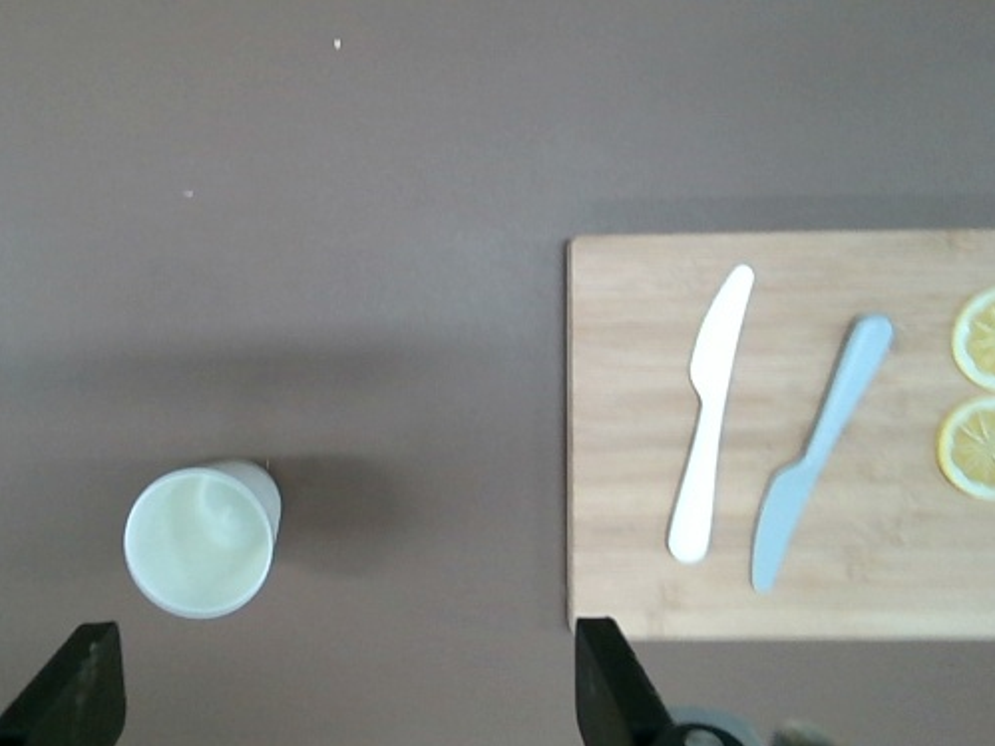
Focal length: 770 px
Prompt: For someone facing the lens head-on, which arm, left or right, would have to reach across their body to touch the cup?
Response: left

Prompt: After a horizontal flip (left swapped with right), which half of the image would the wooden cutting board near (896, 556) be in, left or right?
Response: left

